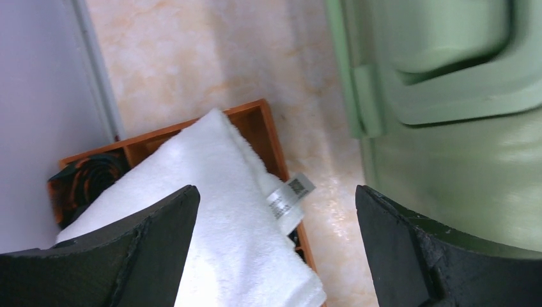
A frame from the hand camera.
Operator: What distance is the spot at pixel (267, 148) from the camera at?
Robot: 340 mm
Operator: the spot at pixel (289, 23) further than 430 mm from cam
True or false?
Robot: false
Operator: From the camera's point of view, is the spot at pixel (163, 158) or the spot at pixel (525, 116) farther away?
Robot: the spot at pixel (163, 158)
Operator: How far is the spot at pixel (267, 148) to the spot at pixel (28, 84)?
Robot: 286 mm
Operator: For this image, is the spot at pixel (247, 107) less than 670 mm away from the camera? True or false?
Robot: true
